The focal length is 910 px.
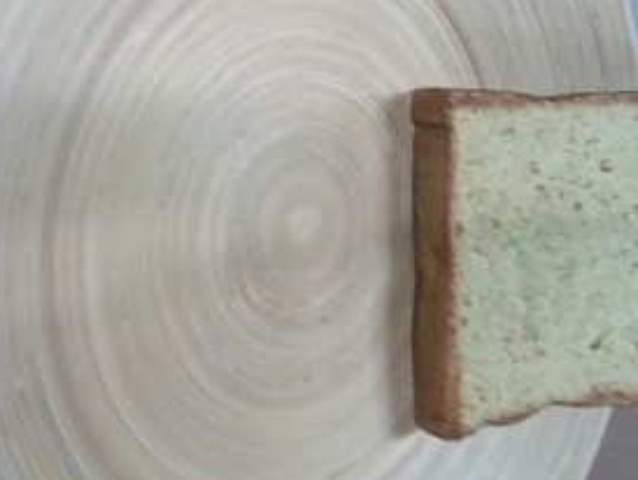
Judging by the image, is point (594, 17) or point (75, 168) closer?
point (75, 168)

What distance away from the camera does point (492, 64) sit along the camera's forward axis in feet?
1.081

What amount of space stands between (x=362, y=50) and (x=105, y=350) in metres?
0.127

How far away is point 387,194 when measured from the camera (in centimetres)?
31.1

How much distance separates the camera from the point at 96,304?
0.232m

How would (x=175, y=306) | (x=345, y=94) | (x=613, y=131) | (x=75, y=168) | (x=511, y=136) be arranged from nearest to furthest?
(x=75, y=168)
(x=175, y=306)
(x=345, y=94)
(x=511, y=136)
(x=613, y=131)

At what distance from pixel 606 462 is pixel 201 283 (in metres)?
0.275

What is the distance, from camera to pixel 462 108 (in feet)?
0.989

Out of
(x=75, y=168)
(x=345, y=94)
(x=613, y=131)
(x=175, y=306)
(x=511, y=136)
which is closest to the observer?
(x=75, y=168)

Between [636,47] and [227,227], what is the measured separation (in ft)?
0.598

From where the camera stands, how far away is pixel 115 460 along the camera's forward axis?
0.788 feet

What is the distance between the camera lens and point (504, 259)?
317 mm

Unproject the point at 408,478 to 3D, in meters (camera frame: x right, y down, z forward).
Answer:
(0.029, 0.082, 0.326)

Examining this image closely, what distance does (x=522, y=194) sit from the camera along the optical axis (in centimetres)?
31.7

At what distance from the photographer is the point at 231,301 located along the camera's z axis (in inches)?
10.59

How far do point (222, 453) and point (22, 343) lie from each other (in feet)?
0.273

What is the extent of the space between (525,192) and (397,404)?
0.084m

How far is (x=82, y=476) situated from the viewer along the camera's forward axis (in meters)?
0.230

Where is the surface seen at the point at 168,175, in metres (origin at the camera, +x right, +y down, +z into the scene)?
(-0.041, -0.018, 0.245)

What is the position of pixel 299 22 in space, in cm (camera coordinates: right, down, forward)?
(-0.6, -6.5, 27.1)

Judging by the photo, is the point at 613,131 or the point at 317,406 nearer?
the point at 317,406

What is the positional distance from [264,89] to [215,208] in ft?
0.127

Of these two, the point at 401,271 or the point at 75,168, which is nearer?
the point at 75,168
